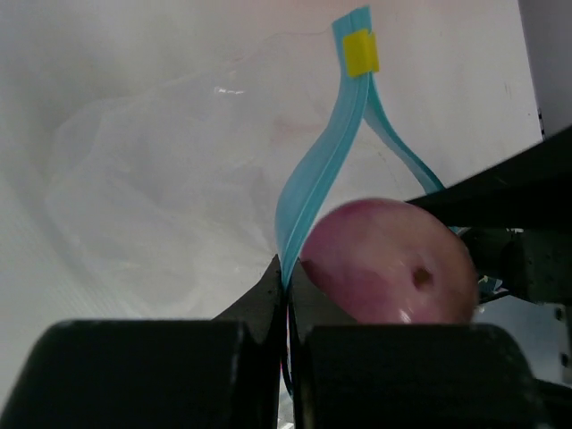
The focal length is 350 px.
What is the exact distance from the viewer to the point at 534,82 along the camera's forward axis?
586mm

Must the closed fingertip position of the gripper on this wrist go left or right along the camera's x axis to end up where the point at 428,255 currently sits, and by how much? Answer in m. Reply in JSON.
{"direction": "right", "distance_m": 0.056}

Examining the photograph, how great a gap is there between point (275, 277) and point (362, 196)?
0.358 meters

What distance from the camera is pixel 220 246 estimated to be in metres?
0.379

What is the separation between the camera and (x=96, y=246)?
1.071ft

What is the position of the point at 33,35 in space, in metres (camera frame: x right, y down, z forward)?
(-0.212, -0.151, 0.287)

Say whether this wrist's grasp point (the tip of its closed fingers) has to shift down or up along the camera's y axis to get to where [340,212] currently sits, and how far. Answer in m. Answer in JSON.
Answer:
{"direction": "up", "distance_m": 0.020}

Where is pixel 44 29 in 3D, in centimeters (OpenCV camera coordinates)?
(-20.5, -15.7, 29.0)

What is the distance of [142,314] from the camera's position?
0.351 metres

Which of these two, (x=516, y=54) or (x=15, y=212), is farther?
(x=516, y=54)

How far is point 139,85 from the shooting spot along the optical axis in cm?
32.6

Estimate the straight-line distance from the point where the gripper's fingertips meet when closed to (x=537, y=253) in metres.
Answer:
0.133

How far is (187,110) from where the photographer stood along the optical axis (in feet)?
1.140

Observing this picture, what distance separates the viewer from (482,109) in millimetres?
533

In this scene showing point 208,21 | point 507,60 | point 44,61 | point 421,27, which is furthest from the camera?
point 507,60

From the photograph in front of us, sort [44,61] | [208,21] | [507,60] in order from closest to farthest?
[44,61], [208,21], [507,60]

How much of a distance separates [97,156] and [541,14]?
0.705m

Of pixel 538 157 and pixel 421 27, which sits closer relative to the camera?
pixel 538 157

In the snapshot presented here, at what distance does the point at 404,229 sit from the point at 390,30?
0.396m

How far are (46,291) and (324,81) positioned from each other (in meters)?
0.360

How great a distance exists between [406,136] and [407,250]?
0.379 metres

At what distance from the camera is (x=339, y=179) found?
1.428 feet

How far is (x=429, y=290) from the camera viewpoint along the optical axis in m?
0.131

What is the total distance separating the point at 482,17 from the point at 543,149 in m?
0.497

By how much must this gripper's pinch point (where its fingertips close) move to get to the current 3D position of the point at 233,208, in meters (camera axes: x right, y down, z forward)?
(-0.058, -0.027, 0.231)

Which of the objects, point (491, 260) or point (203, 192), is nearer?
point (203, 192)

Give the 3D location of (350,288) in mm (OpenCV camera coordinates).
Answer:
(23, 27, 131)
